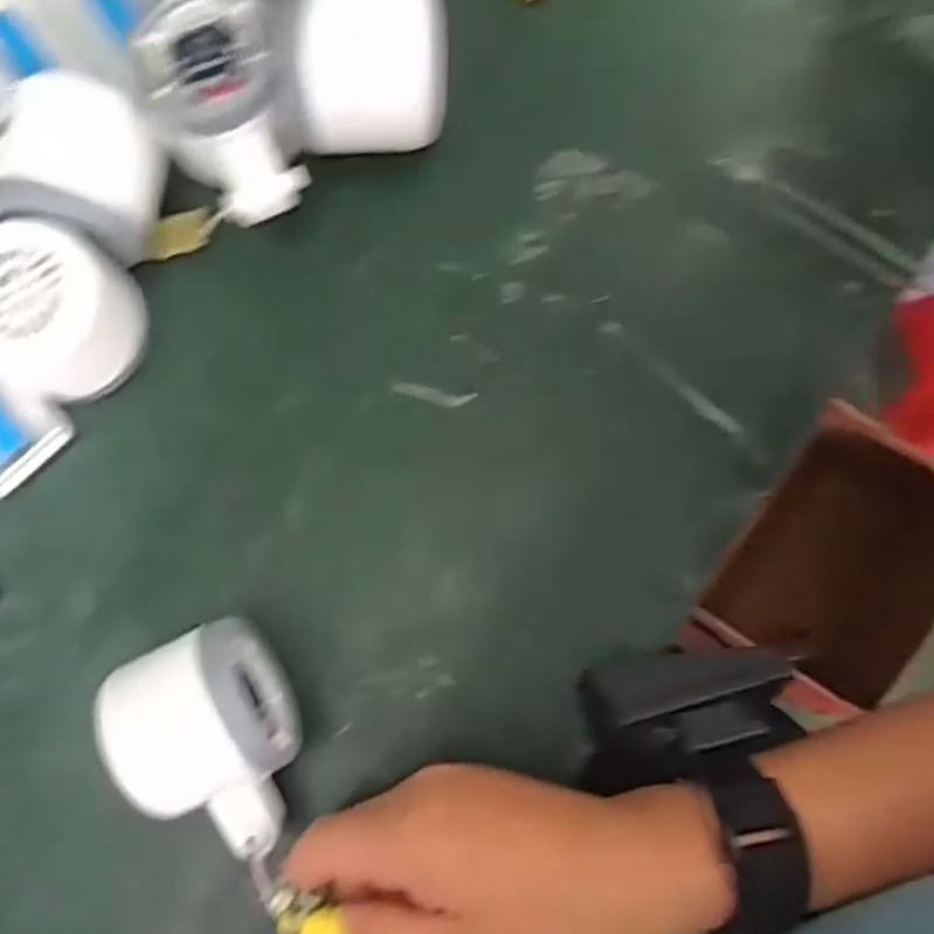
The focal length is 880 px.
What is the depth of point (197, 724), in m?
0.30
